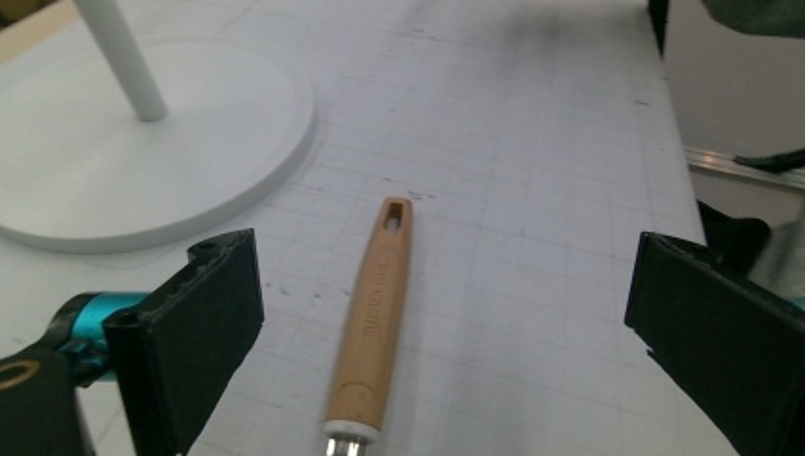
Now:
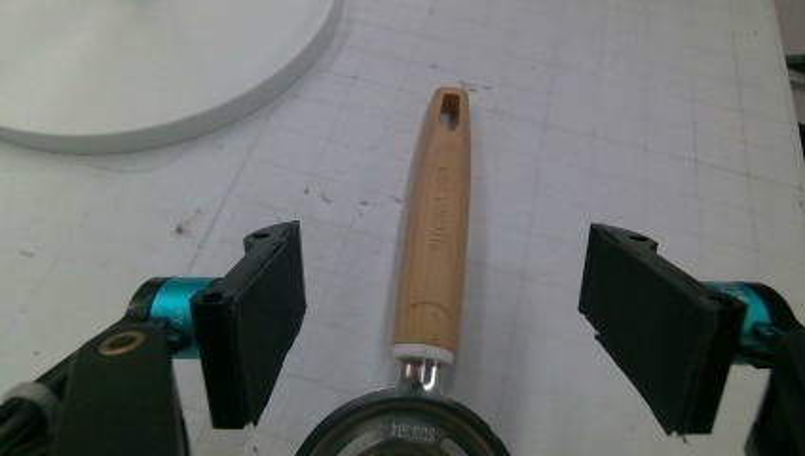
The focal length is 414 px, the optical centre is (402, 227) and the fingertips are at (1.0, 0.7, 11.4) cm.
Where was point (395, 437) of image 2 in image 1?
out of view
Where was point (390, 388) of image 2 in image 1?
out of view
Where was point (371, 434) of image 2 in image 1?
out of view
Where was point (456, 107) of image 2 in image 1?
[400, 213]
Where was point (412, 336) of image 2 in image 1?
[340, 413]
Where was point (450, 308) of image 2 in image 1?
[376, 388]
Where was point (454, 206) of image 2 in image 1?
[388, 297]
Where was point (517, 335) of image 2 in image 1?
[444, 416]
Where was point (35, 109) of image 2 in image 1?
[50, 216]
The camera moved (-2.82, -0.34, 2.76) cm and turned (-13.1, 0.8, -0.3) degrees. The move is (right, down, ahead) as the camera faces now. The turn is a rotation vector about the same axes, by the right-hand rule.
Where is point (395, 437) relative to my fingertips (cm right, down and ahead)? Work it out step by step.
Match in image 1: out of view, so can't triangulate
Depth ≈ 12.9 cm
Right of the camera = (x - centre x) * depth / focal length = (395 - 402) * 12.9 / 414 = -0.2 cm
Down from the camera = (y - centre y) * depth / focal length = (437 - 227) * 12.9 / 414 = 6.5 cm
From the fingertips = (right, down, depth) - fingertips = (-0.2, 6.5, 12.9) - (1.0, 0.7, 11.4) = (-1.2, 5.8, 1.5) cm
Between the fingers? no
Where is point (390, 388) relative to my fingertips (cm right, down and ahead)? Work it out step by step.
Match in image 1: out of view, so can't triangulate
Depth ≈ 13.4 cm
Right of the camera = (x - centre x) * depth / focal length = (390 - 402) * 13.4 / 414 = -0.4 cm
Down from the camera = (y - centre y) * depth / focal length = (388 - 227) * 13.4 / 414 = 5.2 cm
From the fingertips = (right, down, depth) - fingertips = (-0.4, 5.2, 13.4) - (1.0, 0.7, 11.4) = (-1.4, 4.5, 2.0) cm
Between the fingers? no
